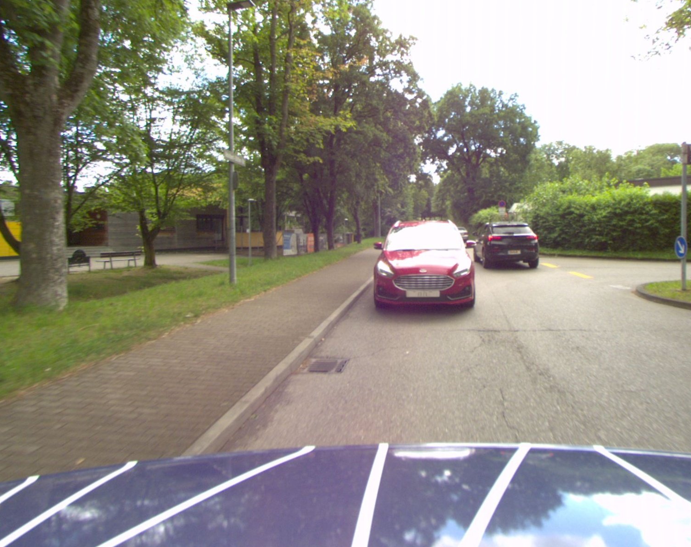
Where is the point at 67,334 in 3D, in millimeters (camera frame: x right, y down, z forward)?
(-3546, 762, 5904)

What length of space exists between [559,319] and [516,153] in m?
48.5

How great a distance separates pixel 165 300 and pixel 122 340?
3087 mm

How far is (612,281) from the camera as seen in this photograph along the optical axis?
10984 millimetres

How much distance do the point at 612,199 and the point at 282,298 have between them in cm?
1540

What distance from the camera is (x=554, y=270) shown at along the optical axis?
1377 cm

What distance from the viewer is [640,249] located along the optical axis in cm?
1662

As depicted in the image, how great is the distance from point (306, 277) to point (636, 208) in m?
14.2

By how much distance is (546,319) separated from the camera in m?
7.06

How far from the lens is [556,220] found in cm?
1950

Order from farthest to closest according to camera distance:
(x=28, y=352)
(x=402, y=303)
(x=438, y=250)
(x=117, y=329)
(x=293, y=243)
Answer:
(x=293, y=243) > (x=438, y=250) > (x=402, y=303) > (x=117, y=329) > (x=28, y=352)

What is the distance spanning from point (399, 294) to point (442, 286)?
85 cm

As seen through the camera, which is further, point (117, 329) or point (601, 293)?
point (601, 293)

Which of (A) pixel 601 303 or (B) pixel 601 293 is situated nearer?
(A) pixel 601 303

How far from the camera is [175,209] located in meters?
22.5

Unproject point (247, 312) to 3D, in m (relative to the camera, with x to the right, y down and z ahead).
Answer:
(-1.70, 0.67, 7.83)

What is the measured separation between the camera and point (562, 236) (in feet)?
63.7

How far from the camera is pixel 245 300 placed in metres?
8.59

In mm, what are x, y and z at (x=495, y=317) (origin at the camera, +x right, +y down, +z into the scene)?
(2695, 781, 7344)

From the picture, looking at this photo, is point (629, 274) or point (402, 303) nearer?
point (402, 303)

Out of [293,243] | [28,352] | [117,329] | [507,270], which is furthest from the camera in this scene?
[293,243]

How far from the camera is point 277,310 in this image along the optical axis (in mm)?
7994

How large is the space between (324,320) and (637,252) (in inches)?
631
